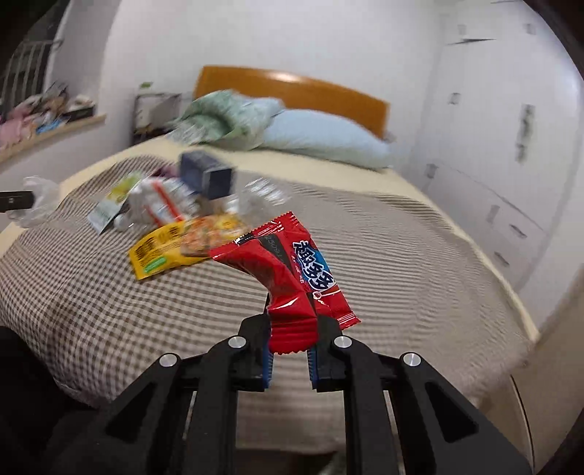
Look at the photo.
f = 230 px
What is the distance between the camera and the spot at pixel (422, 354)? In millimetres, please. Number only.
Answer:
289
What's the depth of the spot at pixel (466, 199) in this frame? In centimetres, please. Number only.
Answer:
125.4
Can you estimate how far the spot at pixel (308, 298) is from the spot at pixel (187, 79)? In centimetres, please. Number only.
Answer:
227.2
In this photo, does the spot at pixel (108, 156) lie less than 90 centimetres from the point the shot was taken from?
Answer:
No
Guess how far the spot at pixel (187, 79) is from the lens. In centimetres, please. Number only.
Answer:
149.7
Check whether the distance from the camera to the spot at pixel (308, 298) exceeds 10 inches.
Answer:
No
